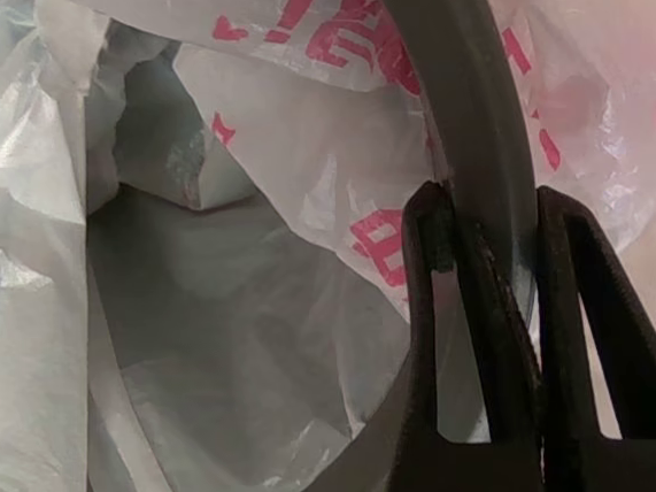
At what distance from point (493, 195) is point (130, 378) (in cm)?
13.0

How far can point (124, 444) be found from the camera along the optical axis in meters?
0.202

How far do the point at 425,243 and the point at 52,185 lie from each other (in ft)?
0.416

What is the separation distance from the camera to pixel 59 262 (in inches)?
8.31

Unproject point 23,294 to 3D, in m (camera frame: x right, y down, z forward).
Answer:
(-0.077, 0.013, 0.208)

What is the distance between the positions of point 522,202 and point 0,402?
0.150 meters

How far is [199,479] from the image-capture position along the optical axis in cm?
19.4

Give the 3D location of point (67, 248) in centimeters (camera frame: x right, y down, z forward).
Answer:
(-6.7, 0.1, 21.2)

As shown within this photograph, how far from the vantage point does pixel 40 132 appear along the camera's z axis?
0.211m

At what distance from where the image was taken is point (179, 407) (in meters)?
0.205

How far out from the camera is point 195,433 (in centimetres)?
20.0

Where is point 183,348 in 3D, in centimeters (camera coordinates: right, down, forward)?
(-3.9, 2.8, 21.6)

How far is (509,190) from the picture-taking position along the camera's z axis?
0.383 ft

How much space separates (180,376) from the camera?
0.690 ft

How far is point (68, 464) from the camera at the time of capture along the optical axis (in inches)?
7.99
